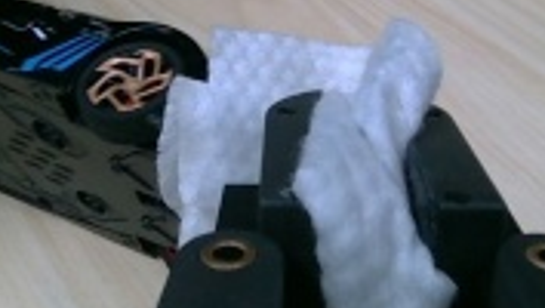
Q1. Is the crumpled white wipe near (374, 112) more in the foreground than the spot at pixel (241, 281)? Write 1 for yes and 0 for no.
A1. 0

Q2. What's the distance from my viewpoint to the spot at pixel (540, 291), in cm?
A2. The spot at pixel (540, 291) has a depth from the camera of 6.4 cm.

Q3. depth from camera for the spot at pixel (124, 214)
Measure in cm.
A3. The depth of the spot at pixel (124, 214) is 16.7 cm.

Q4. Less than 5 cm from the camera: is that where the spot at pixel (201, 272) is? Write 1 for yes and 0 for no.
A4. 0

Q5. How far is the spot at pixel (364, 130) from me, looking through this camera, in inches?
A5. The spot at pixel (364, 130) appears at a camera distance of 3.5 in.

